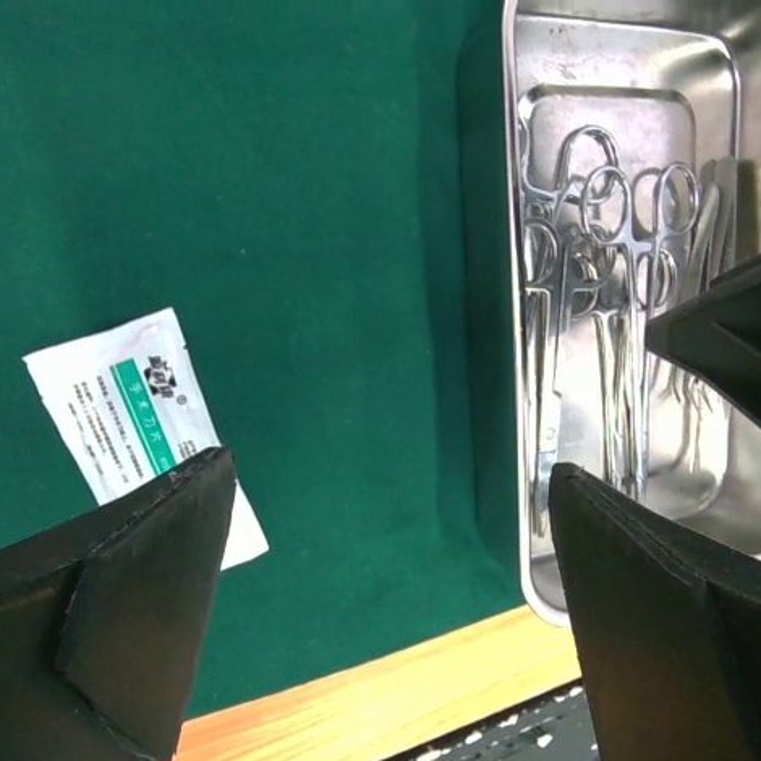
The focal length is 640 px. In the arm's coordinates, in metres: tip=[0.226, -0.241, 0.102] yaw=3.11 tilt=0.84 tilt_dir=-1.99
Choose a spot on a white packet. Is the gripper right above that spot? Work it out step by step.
White packet: pixel (120, 395)
Going straight down, the gripper lands at: (299, 420)
Error right in the image ≈ -0.059 m
Error up in the image ≈ 0.010 m
Image right, in the arm's axes = (cos(yaw), sin(yaw)) = (cos(3.11), sin(3.11)) = (-1.000, 0.032)
Image up, in the arm's axes = (-sin(yaw), cos(yaw)) = (-0.032, -1.000)
Move = error right × image right + error up × image up = -0.059 × (-1.000, 0.032) + 0.010 × (-0.032, -1.000) = (0.059, -0.012) m
Goal = tip + move = (0.226, -0.241) + (0.059, -0.012) = (0.285, -0.253) m
Length of the move = √(0.059² + (-0.012)²) = 0.060 m
Lined up (within 0.02 m)? 0.060 ≥ 0.02, so no
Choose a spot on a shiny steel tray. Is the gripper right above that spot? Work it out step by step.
Shiny steel tray: pixel (697, 81)
Going straight down, the gripper lands at: (299, 420)
Error right in the image ≈ 0.175 m
Error up in the image ≈ 0.145 m
Image right, in the arm's axes = (cos(yaw), sin(yaw)) = (cos(3.11), sin(3.11)) = (-1.000, 0.032)
Image up, in the arm's axes = (-sin(yaw), cos(yaw)) = (-0.032, -1.000)
Move = error right × image right + error up × image up = 0.175 × (-1.000, 0.032) + 0.145 × (-0.032, -1.000) = (-0.180, -0.139) m
Goal = tip + move = (0.226, -0.241) + (-0.180, -0.139) = (0.046, -0.380) m
Length of the move = √((-0.180)² + (-0.139)²) = 0.227 m
Lined up (within 0.02 m)? 0.227 ≥ 0.02, so no
